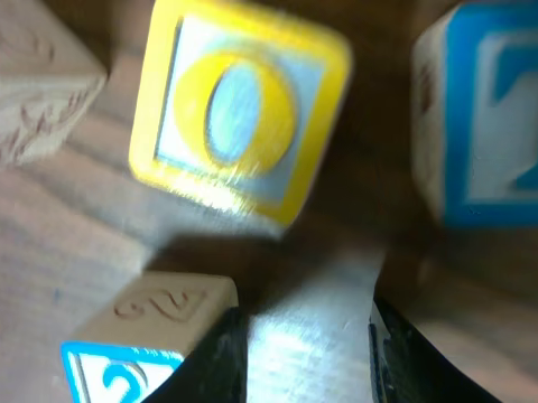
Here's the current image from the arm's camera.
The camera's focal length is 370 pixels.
(1) Left or right: where is the wooden cube near column 128, row 348 relative to the jaws?
Solution: left
(2) how much to nudge the hand left or right for the block near column 537, row 91
Solution: right by 32 millimeters
(3) Range to the wooden cube near column 128, row 348?
Solution: 76 millimeters
